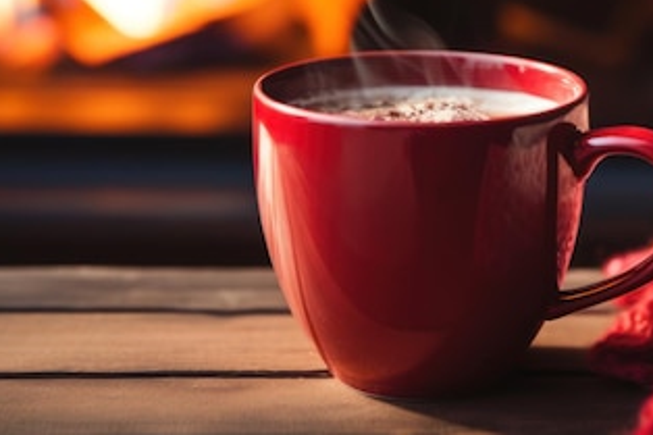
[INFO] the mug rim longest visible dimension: 9 cm
